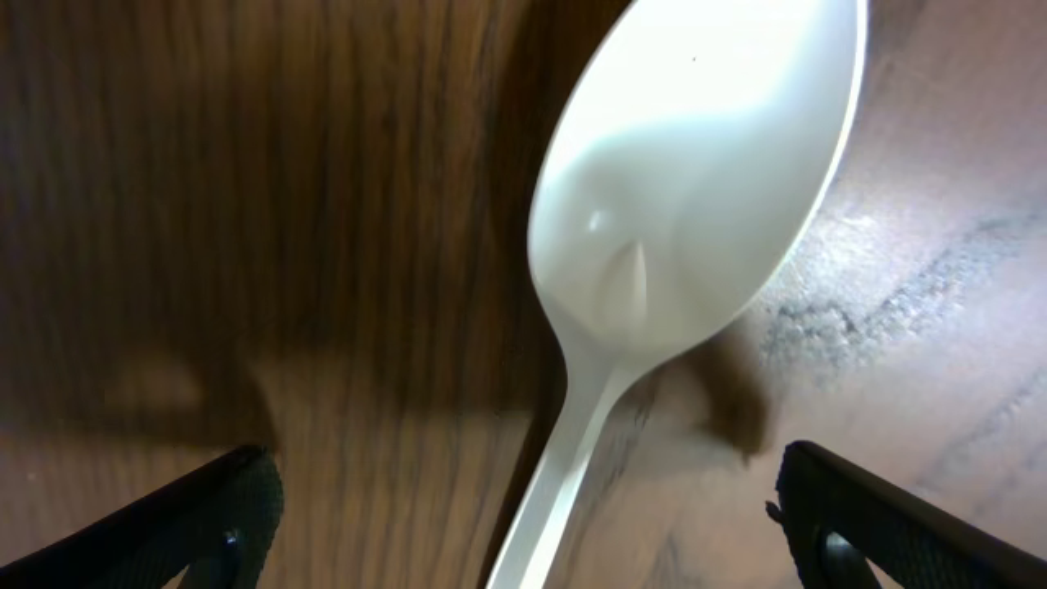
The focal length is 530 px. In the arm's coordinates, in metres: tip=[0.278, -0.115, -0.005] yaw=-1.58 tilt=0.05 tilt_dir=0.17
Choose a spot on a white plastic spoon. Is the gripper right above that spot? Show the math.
White plastic spoon: pixel (696, 148)
Going straight down, the gripper lands at: (518, 459)
Gap right in the image ~ 0.025 m
Gap up in the image ~ 0.058 m
Image right, in the arm's axes = (cos(yaw), sin(yaw)) = (cos(-1.58), sin(-1.58)) = (-0.009, -1.000)
Image up, in the arm's axes = (-sin(yaw), cos(yaw)) = (1.000, -0.009)
Move = gap right * image right + gap up * image up = 0.025 * (-0.009, -1.000) + 0.058 * (1.000, -0.009) = (0.058, -0.026) m
Goal = tip + move = (0.278, -0.115) + (0.058, -0.026) = (0.336, -0.141) m
Length of the move = sqrt(0.058**2 + (-0.026)**2) = 0.064 m
Lined up (within 0.02 m)? 0.064 >= 0.02, so no
